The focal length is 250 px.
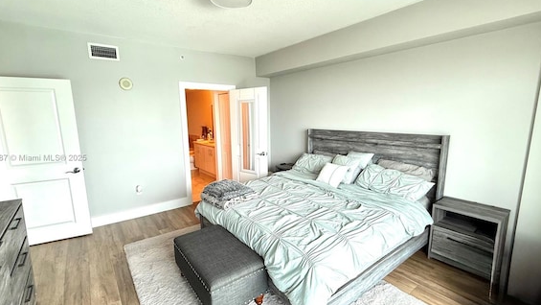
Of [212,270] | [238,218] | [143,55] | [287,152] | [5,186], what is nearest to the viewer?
[212,270]

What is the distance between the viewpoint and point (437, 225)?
2.59m

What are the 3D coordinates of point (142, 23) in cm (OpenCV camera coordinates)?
(-148, -148, 297)

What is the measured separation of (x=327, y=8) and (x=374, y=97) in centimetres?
130

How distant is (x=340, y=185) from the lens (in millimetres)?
3161

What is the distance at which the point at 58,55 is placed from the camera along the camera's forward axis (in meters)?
3.15

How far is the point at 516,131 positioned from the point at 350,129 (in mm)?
1742

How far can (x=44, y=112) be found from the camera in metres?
2.97

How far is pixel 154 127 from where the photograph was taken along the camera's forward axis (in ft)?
12.9

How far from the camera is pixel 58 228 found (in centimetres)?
317

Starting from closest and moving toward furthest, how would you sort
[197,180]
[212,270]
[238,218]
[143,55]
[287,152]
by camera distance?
[212,270] < [238,218] < [143,55] < [287,152] < [197,180]

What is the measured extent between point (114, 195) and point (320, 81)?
11.6 feet

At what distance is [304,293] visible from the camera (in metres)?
1.62

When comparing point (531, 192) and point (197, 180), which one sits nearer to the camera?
point (531, 192)

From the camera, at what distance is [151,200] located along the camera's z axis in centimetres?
403

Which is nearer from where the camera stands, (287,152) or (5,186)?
(5,186)

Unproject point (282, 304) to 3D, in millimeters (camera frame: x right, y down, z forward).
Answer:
(103, 1250, 2067)

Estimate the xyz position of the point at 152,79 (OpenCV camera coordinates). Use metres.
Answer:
(-1.75, -1.09, 3.82)

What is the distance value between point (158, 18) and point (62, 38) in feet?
4.45

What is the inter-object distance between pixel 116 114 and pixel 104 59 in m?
0.73

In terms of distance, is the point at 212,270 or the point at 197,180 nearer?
the point at 212,270

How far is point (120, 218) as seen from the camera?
3.76 m

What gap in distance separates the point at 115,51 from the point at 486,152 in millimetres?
4546
